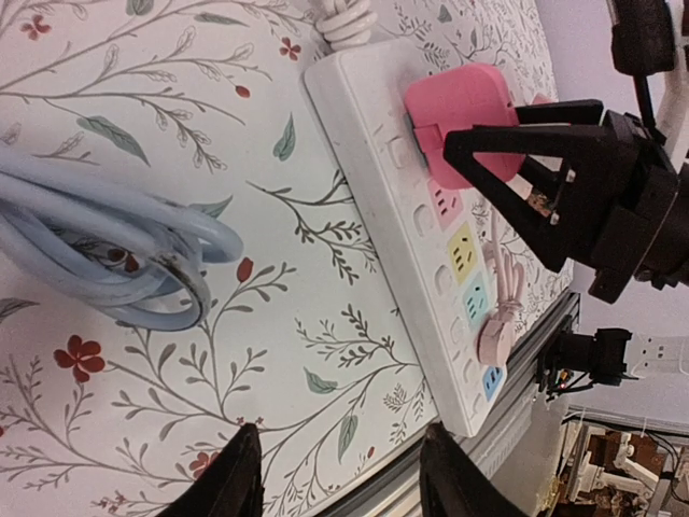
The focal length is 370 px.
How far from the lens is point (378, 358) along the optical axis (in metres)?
0.227

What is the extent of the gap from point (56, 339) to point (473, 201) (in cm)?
28.5

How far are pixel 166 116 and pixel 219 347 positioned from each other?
103 millimetres

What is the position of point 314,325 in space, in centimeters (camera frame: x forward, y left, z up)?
(19.1, 1.4, -3.8)

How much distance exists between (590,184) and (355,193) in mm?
124

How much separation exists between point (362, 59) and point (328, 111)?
0.033 m

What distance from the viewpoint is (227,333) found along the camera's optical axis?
157 mm

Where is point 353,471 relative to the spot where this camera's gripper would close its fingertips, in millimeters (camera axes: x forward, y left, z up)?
(121, -8, -91)

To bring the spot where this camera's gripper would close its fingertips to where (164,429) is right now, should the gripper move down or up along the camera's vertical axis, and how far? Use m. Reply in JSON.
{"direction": "down", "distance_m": 0.024}

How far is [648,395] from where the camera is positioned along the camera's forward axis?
0.566 metres

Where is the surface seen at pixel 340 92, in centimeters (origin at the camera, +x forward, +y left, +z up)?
(17.1, 0.0, 8.0)

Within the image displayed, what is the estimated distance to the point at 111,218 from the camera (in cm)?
8.9

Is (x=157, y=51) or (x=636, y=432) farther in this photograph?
(x=636, y=432)

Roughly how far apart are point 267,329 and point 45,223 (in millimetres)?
110

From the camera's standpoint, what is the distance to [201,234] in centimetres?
10.1

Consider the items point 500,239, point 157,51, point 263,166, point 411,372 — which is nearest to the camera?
point 157,51

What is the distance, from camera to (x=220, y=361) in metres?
0.154

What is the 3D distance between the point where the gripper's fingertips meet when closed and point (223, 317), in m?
0.086

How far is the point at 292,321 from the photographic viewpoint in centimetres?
18.2

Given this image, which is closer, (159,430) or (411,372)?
(159,430)

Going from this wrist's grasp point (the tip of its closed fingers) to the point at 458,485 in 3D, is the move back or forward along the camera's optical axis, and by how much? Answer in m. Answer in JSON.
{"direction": "back", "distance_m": 0.030}

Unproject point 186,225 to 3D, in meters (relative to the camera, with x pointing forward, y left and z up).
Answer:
(0.097, 0.044, 0.008)

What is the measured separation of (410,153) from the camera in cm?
19.6

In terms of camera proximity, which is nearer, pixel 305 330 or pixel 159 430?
pixel 159 430

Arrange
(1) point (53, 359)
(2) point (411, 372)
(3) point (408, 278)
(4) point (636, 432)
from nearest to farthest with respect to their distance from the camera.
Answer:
(1) point (53, 359)
(3) point (408, 278)
(2) point (411, 372)
(4) point (636, 432)

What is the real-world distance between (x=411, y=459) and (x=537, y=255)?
20.0 cm

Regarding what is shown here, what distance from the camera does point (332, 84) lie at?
172mm
